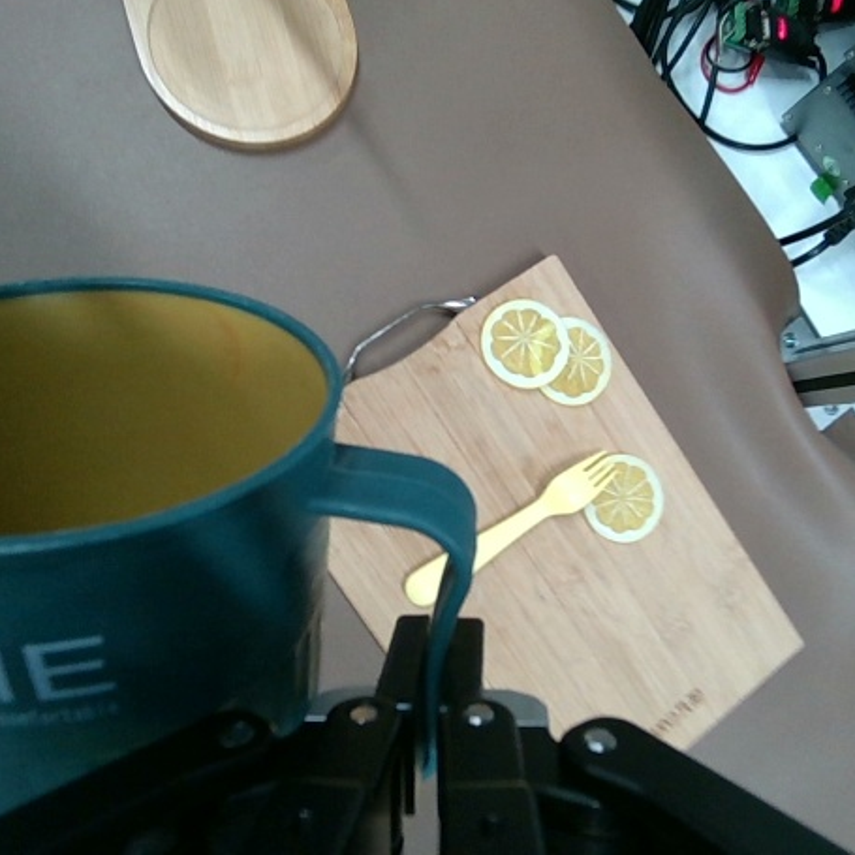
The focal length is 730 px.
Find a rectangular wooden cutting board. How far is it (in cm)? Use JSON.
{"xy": [656, 630], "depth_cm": 49.4}
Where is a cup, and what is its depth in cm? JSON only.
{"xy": [113, 470], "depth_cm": 15.9}
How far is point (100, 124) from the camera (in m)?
0.450
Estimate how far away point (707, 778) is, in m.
0.101
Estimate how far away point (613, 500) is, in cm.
48.8
